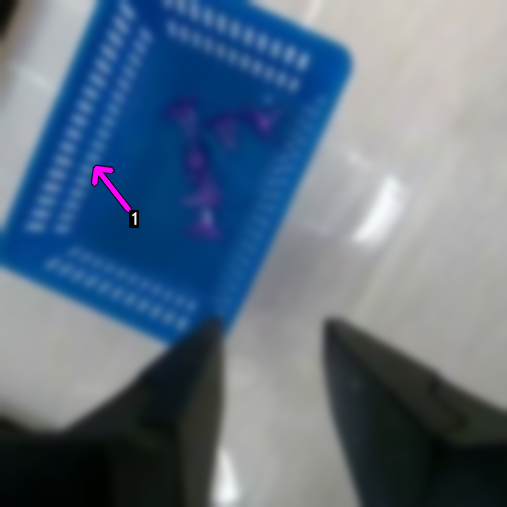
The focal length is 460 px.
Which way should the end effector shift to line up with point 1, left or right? Hmm, left.
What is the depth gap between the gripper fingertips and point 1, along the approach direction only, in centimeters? I'd say 15.3 centimetres.
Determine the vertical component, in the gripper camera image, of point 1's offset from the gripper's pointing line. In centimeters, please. Just 1.7 centimetres up.
